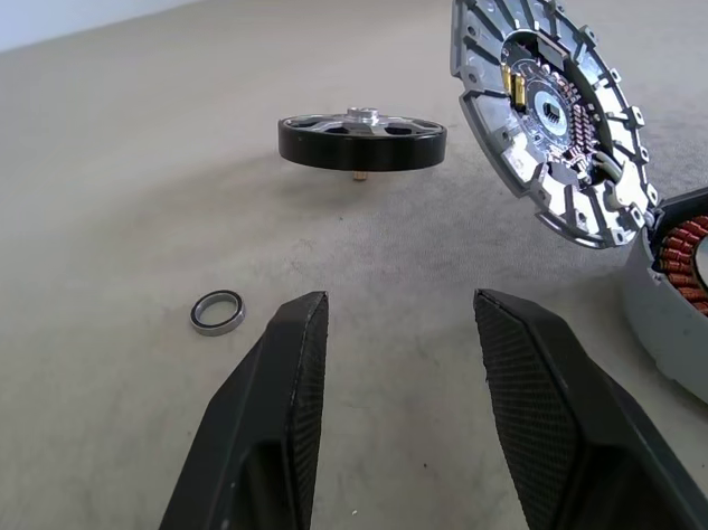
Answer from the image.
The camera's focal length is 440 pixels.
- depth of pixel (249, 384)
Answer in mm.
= 68
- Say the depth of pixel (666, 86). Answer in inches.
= 11.1
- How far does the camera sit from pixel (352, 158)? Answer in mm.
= 181
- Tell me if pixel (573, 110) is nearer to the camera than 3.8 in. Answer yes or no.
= No
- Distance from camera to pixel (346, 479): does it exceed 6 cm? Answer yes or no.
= Yes
